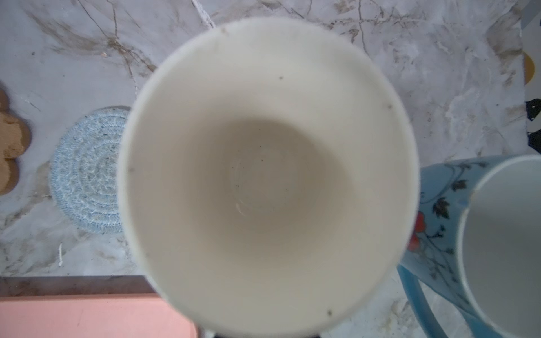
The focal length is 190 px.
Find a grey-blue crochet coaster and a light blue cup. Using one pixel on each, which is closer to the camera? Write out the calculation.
Grey-blue crochet coaster: pixel (83, 166), depth ≈ 17.4 cm
Light blue cup: pixel (470, 203), depth ≈ 8.6 cm
Compare the depths: 8.6 < 17.4
Answer: light blue cup
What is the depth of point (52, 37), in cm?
18.6
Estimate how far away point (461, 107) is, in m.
0.214
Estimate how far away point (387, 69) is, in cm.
21.0
